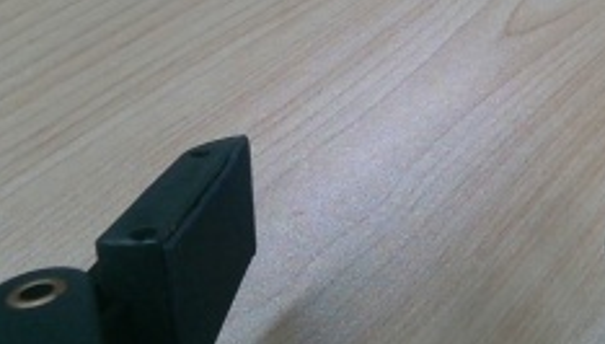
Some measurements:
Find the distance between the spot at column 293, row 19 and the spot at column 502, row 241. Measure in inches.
3.5 in or so.
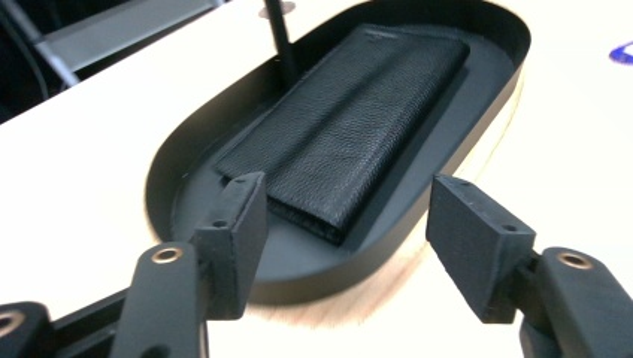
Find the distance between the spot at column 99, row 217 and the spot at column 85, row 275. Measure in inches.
1.7 in or so.
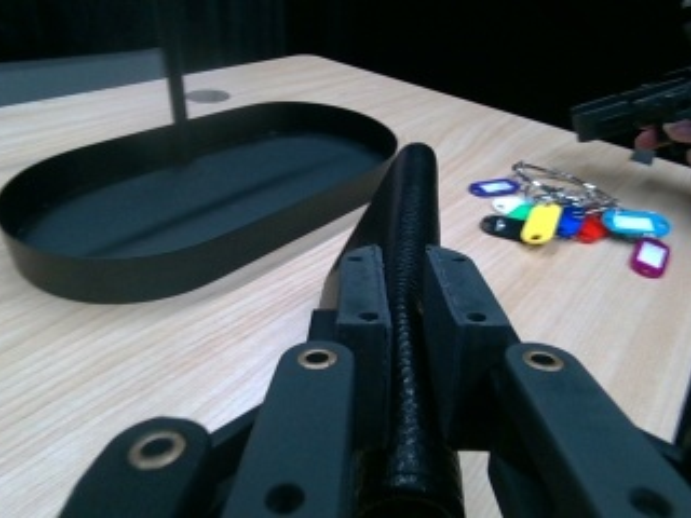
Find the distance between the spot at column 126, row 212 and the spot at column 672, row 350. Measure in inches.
13.8 in or so.
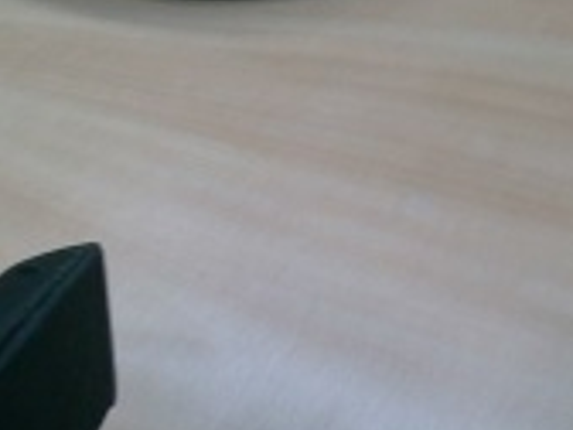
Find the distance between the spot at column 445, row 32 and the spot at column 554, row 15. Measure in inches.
1.2 in or so.
